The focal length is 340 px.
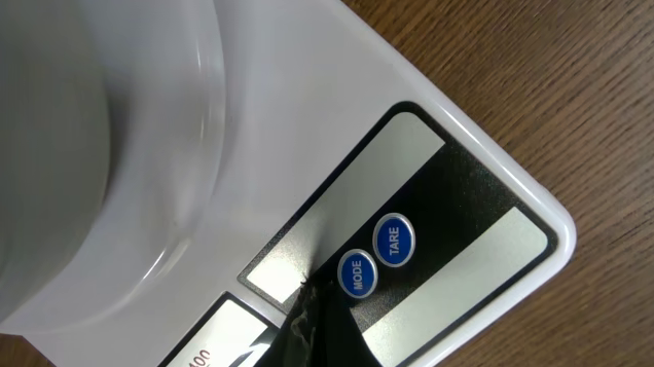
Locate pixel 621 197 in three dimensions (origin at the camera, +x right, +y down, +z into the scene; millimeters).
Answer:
(83, 4, 92)

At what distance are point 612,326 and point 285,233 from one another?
10.3cm

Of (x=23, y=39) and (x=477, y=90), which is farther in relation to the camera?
(x=477, y=90)

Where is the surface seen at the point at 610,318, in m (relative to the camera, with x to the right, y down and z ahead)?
(0.086, 0.041, 0.100)

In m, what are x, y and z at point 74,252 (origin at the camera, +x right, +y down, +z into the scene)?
(-0.064, 0.017, 0.084)

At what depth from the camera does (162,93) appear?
7.3cm

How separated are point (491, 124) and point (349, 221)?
5.0cm

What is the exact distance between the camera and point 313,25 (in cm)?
7.7

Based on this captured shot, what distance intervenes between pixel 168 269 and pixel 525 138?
0.11 metres

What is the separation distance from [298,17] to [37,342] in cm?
13.9

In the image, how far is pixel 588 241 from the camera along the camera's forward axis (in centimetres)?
9.6

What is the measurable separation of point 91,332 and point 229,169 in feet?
0.26

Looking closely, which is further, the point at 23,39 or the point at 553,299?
the point at 553,299

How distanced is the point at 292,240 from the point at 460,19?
76 mm

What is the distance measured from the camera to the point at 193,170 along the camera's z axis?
0.256 ft

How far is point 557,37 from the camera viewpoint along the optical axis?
0.287 ft

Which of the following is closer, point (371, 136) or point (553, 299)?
point (371, 136)

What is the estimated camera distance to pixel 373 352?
0.10m

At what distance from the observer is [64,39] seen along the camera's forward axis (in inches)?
2.78

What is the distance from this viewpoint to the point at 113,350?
0.11 m

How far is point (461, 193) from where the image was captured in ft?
0.27
